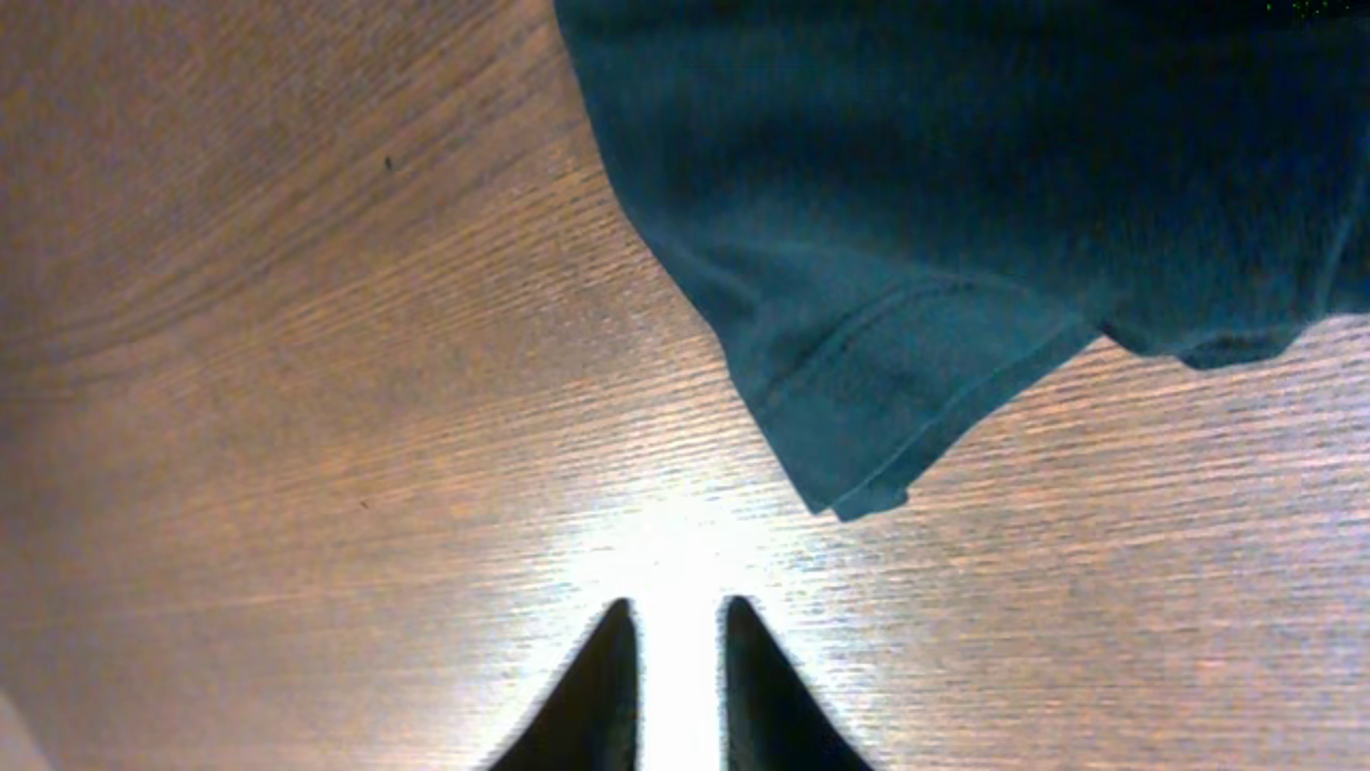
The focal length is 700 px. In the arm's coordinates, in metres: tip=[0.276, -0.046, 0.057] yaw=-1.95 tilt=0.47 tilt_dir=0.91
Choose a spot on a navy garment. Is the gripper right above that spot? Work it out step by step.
Navy garment: at (945, 185)
Going straight down, the gripper lands at: (813, 463)
Gap right in the image: about 0.020 m
Gap up in the image: about 0.058 m
Image right, in the arm's axes = (cos(yaw), sin(yaw)) = (cos(-1.95), sin(-1.95)) = (-0.370, -0.929)
Image up, in the arm's axes = (-sin(yaw), cos(yaw)) = (0.929, -0.370)
Move = gap right * image right + gap up * image up = 0.020 * (-0.370, -0.929) + 0.058 * (0.929, -0.370) = (0.046, -0.040) m
Target = tip + move = (0.276, -0.046) + (0.046, -0.040) = (0.322, -0.086) m
Length of the move = sqrt(0.046^2 + (-0.040)^2) = 0.061 m
Lined up (within 0.02 m)? 0.061 >= 0.02, so no
